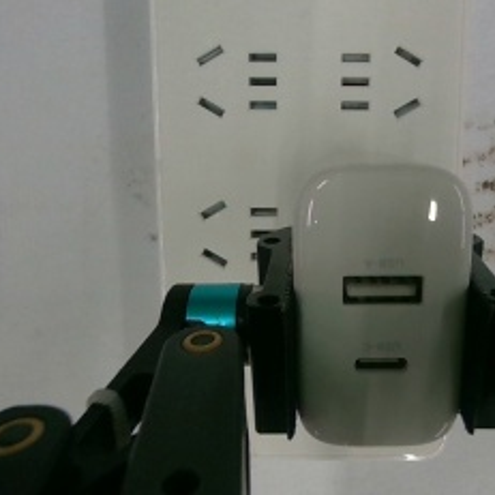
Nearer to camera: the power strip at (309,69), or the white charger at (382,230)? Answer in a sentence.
Checking the power strip at (309,69) against the white charger at (382,230), the one with less depth is the white charger.
